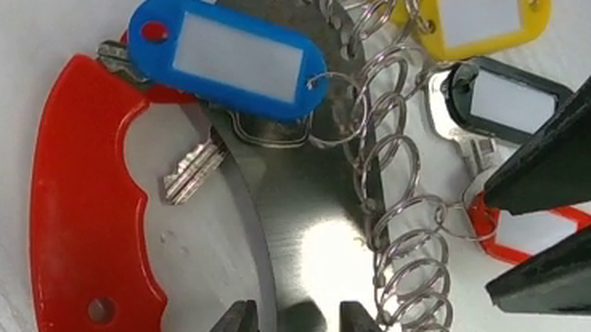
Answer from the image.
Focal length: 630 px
(1) If this photo were mirrored left-to-right, would the red handle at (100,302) then appear to the right of the key at (196,166)?
Solution: Yes
(2) Suppose the camera were aimed squarely at the key at (196,166). Which way, right or left, should it pan to center the red handle?
Solution: Left
(3) If the picture were mirrored top-to-bottom, would the red handle then sit nearer the bottom edge than the key at (196,166)?
Solution: No
(4) Sorting the red handle and the key at (196,166) by pixel row counted from the top, largest first, which ends up first in the list: the key at (196,166) or the red handle?
Solution: The red handle
